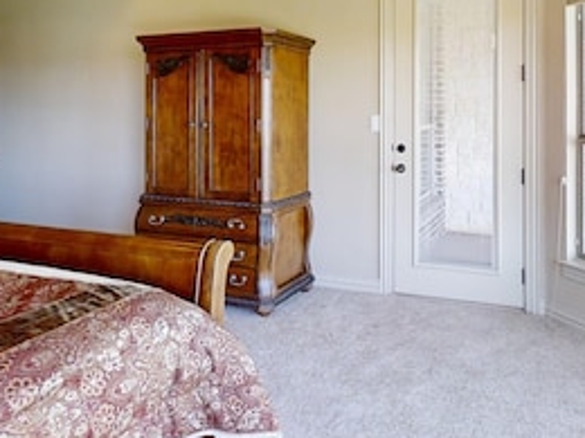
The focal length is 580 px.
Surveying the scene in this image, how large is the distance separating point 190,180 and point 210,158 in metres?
0.21

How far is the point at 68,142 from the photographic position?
4.89 meters

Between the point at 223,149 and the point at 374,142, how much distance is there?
98 centimetres

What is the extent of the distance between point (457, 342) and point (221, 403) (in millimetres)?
1667

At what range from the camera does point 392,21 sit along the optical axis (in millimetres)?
3614

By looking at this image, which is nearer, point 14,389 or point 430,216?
point 14,389

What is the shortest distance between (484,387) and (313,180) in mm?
1914

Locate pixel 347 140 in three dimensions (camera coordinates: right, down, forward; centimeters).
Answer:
(39, -54, 389)

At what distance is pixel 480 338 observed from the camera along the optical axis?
310 centimetres

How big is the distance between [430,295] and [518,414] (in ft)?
4.81

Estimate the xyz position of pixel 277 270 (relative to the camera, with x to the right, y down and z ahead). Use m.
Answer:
(-0.06, 0.30, 3.67)

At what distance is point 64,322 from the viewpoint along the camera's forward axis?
1.60 metres

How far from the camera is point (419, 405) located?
2.44 metres

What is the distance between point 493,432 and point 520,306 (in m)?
1.46

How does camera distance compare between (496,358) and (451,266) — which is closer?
(496,358)

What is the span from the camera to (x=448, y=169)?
3643 millimetres

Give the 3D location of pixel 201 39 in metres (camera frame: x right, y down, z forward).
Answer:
(-0.54, -1.12, 3.59)

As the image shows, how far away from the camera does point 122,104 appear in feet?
15.2

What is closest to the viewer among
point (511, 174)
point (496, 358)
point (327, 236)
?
point (496, 358)

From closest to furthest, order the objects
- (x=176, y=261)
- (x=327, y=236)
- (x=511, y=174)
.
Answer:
(x=176, y=261) → (x=511, y=174) → (x=327, y=236)

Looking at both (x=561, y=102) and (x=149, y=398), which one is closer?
(x=149, y=398)

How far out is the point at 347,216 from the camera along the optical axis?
13.0 feet

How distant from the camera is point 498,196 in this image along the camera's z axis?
11.4ft
